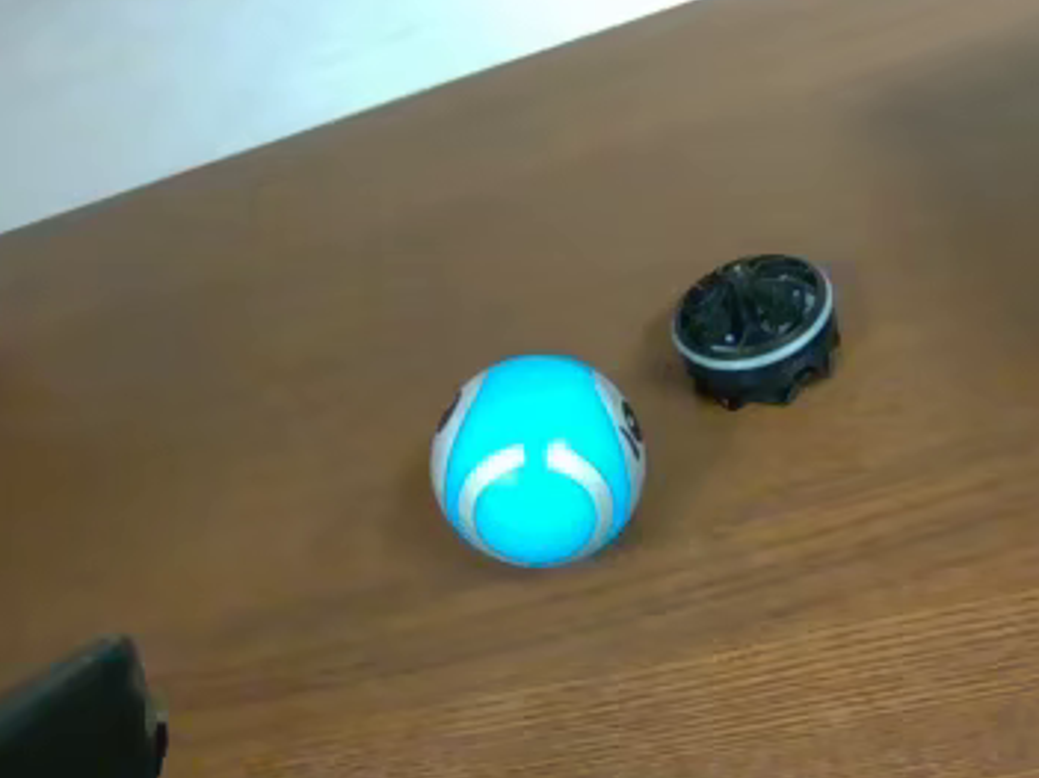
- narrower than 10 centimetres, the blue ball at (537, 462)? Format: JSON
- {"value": true}
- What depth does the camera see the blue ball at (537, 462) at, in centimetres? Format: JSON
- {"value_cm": 25.0}
